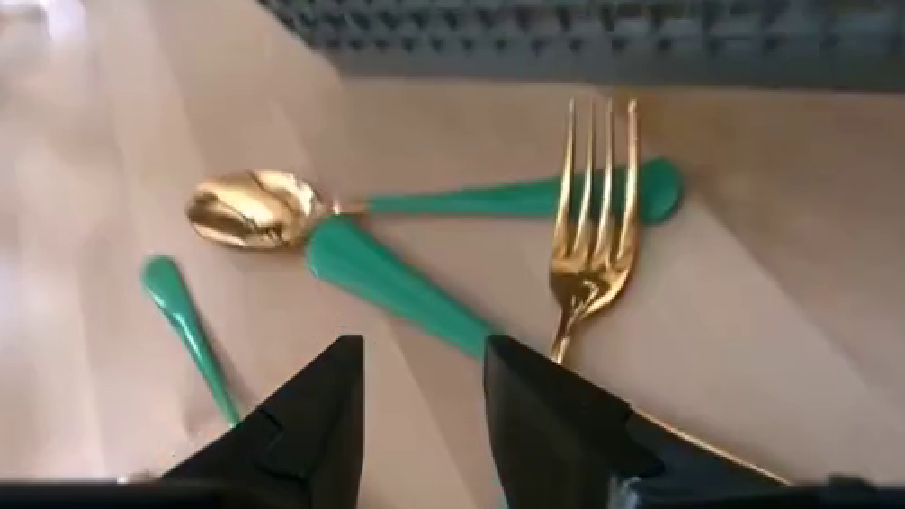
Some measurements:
Q: If the camera were level and pointing due south, would the gold spoon at (252, 209) be toward the east or west?
1) east
2) west
A: 1)
Q: If the gripper slid straight sideways into the gold fork at (594, 225), which side of the gold fork at (594, 225), as the camera sees it, would take the hit, right or left?
1) left
2) right
A: 1)
Q: Splitting the image with a vertical line between the gold fork at (594, 225) and the gold spoon at (252, 209), is the gold spoon at (252, 209) in the left or right part?
1) right
2) left
A: 2)
